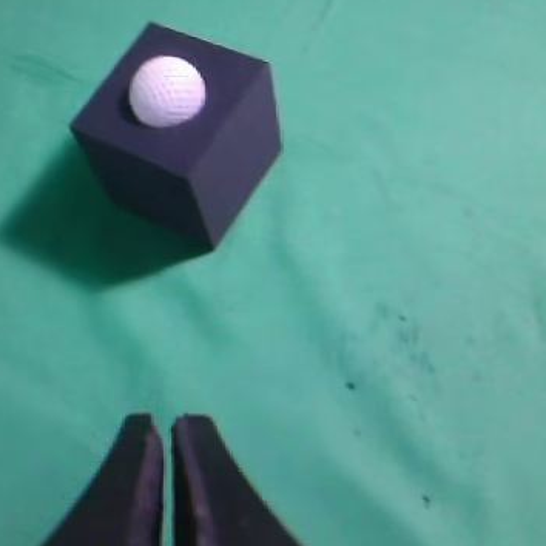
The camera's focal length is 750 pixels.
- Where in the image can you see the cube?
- [179, 155]
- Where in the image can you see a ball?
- [167, 91]
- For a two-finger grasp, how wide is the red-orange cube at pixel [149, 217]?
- I don't see a red-orange cube.
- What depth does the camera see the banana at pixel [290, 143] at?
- I can't see the banana here.
